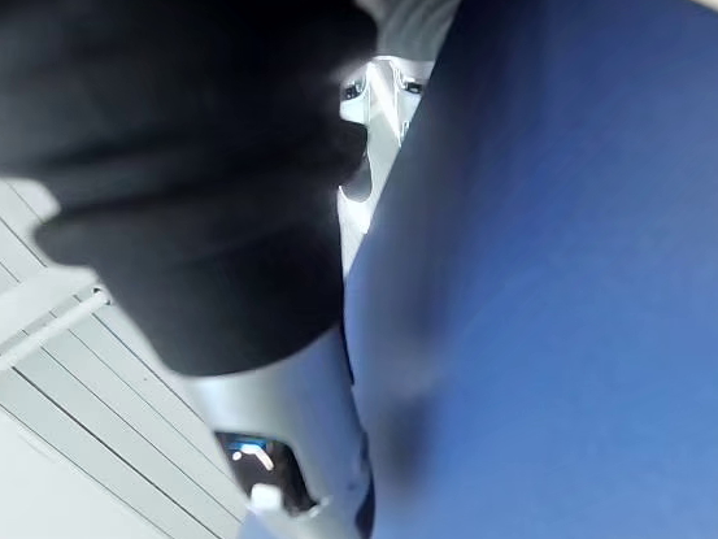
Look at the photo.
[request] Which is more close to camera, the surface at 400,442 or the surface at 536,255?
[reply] Pretty sure it's the surface at 536,255.
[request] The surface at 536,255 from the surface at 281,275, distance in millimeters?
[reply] Around 47 mm, point to point.
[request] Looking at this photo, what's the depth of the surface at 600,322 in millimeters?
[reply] Roughly 63 mm from the viewpoint.
